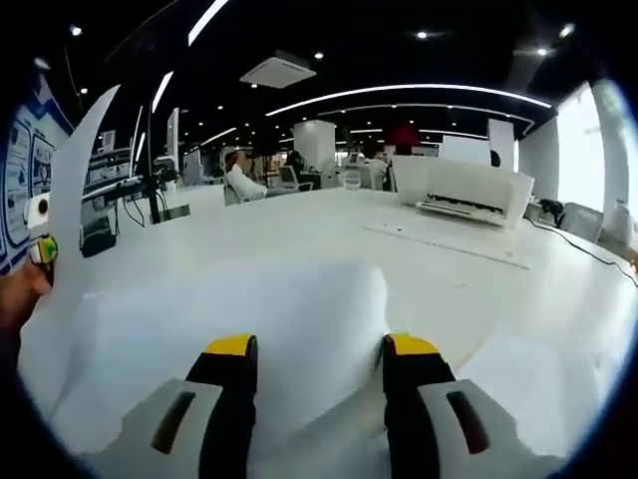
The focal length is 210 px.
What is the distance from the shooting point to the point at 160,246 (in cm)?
28.2

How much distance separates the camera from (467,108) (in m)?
3.14

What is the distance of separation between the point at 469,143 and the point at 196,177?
154.42 inches

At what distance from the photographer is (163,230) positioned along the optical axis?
38.2 centimetres

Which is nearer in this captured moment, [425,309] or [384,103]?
[425,309]

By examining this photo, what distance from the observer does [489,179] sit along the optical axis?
1.313 feet

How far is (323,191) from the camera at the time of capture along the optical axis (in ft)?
2.90

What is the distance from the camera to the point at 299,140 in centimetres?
524.4

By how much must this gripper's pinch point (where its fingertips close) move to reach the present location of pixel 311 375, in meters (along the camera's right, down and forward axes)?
(-0.015, 0.012, -0.037)

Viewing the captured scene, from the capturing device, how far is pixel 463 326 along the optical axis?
0.12 meters

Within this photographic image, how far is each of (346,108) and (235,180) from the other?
13.264 feet

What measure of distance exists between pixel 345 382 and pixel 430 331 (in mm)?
71

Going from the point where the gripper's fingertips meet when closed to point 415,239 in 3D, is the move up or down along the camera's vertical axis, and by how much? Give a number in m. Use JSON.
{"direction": "up", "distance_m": 0.061}

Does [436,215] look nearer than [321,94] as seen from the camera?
Yes

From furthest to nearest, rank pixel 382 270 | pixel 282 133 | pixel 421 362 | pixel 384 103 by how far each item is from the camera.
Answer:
pixel 282 133 > pixel 384 103 > pixel 382 270 > pixel 421 362

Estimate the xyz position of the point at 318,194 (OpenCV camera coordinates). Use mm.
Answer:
(-4, -188, 799)

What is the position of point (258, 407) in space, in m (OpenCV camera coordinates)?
(-0.028, 0.075, 0.071)

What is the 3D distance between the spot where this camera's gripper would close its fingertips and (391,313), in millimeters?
46

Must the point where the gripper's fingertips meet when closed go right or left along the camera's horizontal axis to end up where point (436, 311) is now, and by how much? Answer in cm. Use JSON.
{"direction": "right", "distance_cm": 8.1}

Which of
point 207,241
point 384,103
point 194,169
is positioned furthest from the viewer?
point 384,103

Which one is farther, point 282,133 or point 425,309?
point 282,133

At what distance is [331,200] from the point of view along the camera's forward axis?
25.88 inches

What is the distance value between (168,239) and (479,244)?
0.55m

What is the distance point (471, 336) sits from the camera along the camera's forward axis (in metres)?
0.11

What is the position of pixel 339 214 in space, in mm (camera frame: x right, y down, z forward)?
(45, -64, 466)

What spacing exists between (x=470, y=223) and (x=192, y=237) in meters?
0.59

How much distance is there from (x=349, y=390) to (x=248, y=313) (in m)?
0.08
